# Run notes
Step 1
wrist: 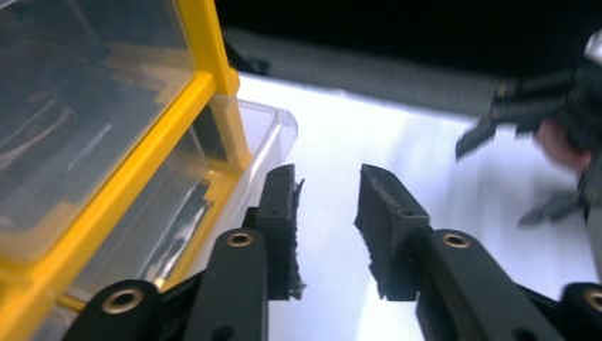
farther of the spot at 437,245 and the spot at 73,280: The spot at 73,280
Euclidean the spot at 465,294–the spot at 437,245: 0.6 inches
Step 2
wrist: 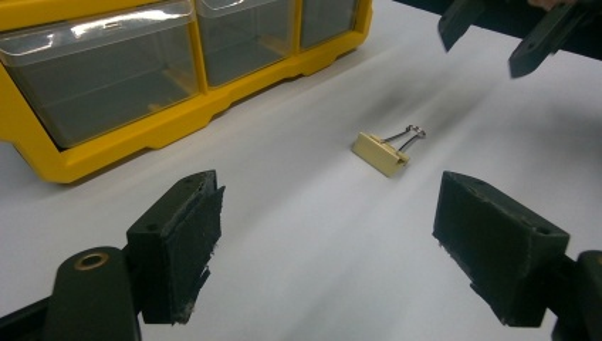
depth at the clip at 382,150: 10.2 inches
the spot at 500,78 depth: 15.8 inches
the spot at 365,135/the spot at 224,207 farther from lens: The spot at 365,135
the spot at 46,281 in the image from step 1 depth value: 4.2 inches
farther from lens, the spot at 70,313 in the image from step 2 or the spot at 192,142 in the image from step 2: The spot at 192,142 in the image from step 2
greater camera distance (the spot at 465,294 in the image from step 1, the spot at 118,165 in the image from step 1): The spot at 118,165 in the image from step 1
